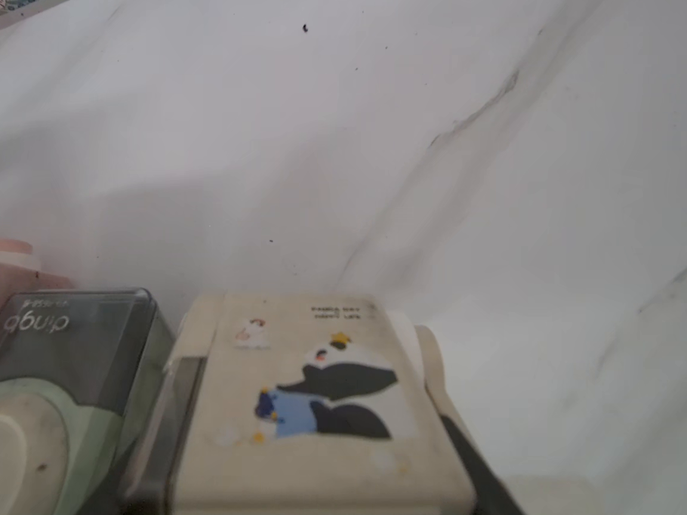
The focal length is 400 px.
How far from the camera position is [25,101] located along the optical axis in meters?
0.19

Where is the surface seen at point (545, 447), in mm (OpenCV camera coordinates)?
(71, 63, 162)

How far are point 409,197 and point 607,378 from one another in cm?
9.4

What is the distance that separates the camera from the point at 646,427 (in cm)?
16.3

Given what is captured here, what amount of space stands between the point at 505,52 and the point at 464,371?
13.1 centimetres

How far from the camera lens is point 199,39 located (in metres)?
0.19

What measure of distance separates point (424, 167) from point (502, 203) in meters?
0.03

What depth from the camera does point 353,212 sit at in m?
0.18

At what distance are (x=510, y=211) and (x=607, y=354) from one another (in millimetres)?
59

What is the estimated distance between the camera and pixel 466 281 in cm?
17.1

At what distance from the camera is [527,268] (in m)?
0.17

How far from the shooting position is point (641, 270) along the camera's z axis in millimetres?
171

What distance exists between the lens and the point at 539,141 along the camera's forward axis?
180mm

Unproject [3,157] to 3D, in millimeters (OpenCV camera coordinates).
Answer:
(-178, -48, 183)

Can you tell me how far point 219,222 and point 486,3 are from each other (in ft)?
0.51

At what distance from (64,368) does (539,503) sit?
16.4 centimetres

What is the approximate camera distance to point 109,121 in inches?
7.28

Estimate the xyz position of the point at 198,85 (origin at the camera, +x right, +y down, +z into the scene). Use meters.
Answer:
(-0.073, -0.081, 0.187)
